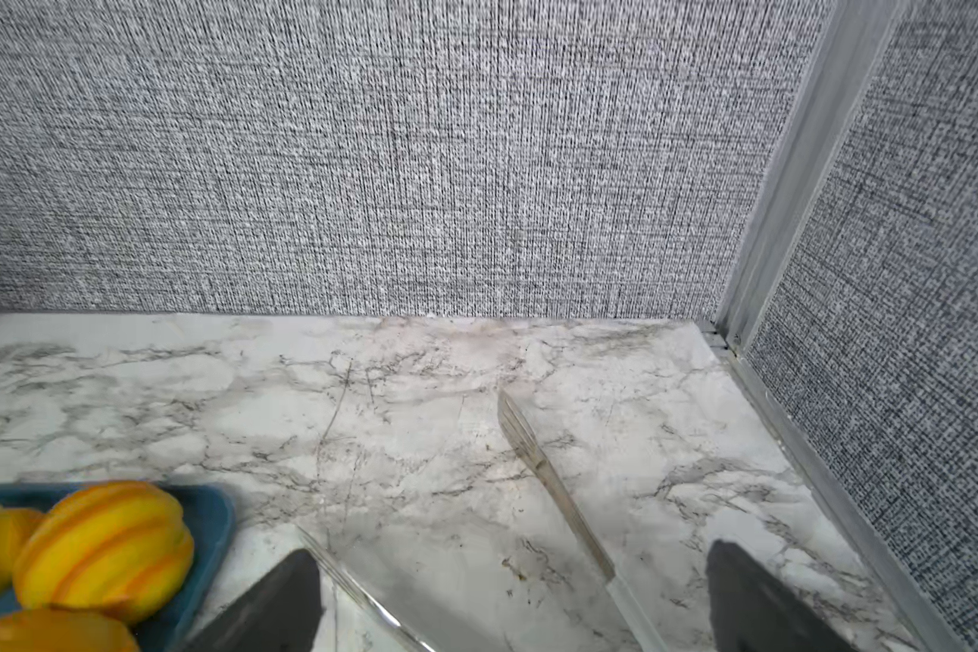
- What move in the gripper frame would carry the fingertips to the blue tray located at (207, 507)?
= Left 0.212 m, down 0.128 m, forward 0.136 m
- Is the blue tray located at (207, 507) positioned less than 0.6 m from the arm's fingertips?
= Yes
